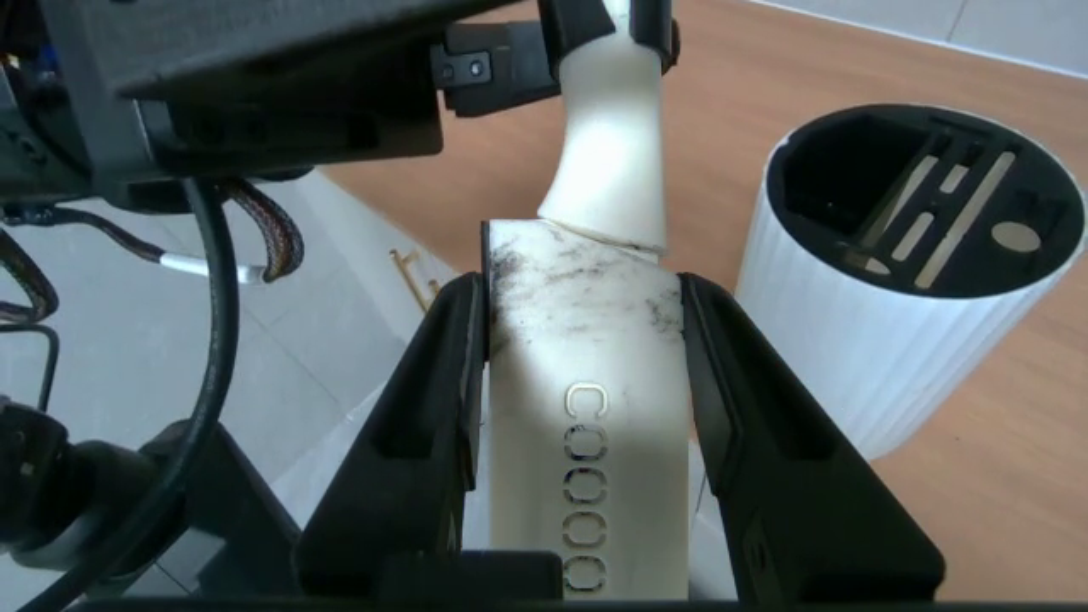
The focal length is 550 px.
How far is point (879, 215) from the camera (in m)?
0.302
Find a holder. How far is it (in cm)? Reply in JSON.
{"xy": [920, 291], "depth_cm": 26.2}
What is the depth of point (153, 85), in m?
0.110
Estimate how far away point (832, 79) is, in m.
0.689
